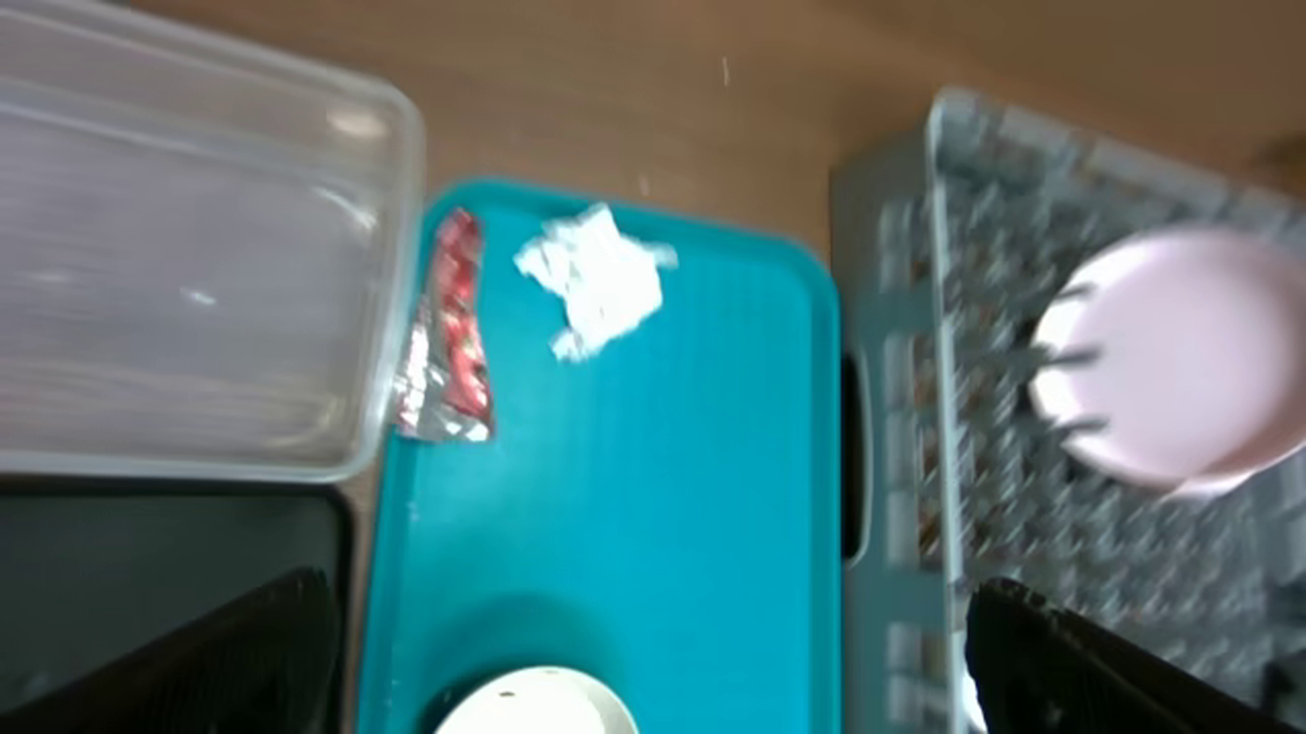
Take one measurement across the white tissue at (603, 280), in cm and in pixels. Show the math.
Actual size ≈ 7.8 cm
Edges: (573, 219), (629, 330)
Apparent size = sqrt((629 - 573)^2 + (330 - 219)^2) = 124 px
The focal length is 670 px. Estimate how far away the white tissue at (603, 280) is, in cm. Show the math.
Depth = focal length * actual size / apparent size = 670 * 7.8 / 124 = 42.1 cm
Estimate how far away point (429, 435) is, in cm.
37.3
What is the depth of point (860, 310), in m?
0.495
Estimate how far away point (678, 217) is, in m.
0.460
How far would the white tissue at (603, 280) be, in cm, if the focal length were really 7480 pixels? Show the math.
Depth = focal length * actual size / apparent size = 7480 * 7.8 / 124 = 470.5 cm
